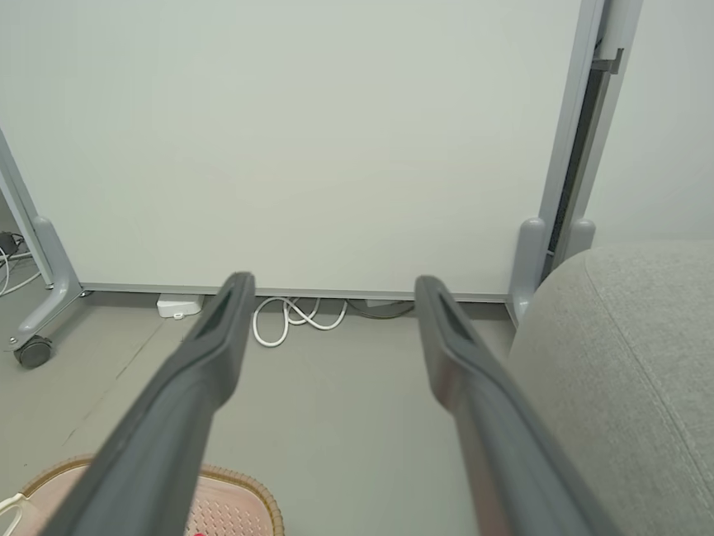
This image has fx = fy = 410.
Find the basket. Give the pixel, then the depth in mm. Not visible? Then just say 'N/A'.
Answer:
227,500, 424 mm
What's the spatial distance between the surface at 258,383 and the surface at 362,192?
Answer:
388 mm.
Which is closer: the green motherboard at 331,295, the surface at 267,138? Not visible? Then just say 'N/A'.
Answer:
N/A
